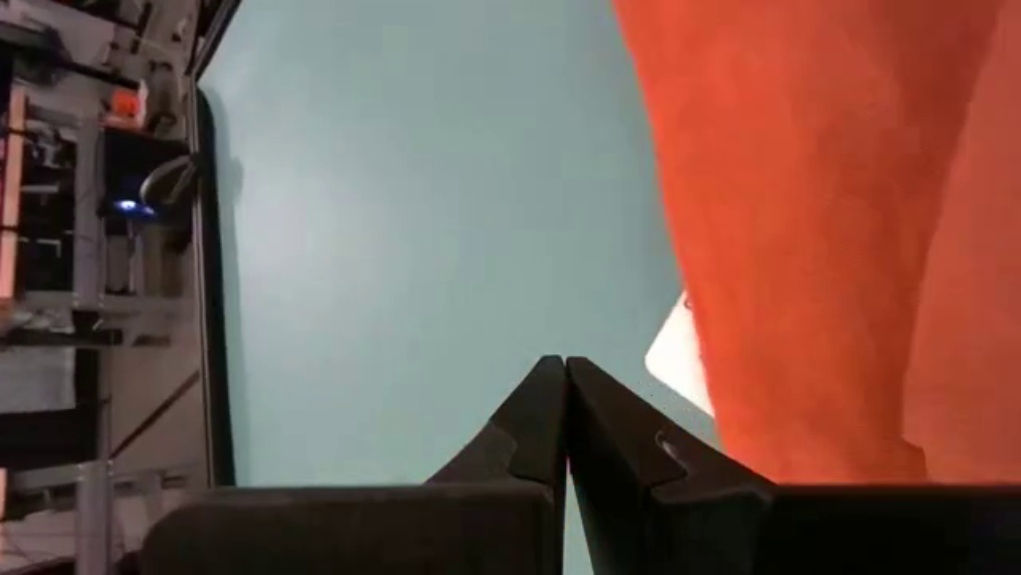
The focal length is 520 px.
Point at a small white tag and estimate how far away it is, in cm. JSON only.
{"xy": [683, 355], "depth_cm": 16.3}
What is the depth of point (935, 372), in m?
0.119
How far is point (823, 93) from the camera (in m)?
0.136
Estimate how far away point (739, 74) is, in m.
0.151
